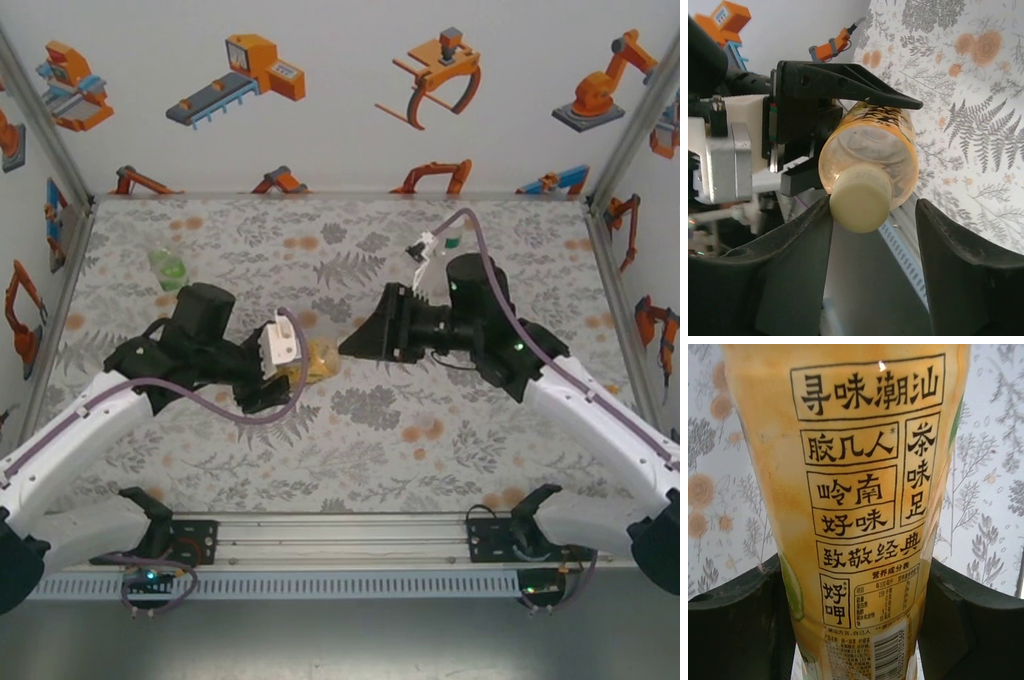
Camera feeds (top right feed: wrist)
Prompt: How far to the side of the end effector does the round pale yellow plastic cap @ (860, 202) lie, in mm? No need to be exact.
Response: Left 6 mm.

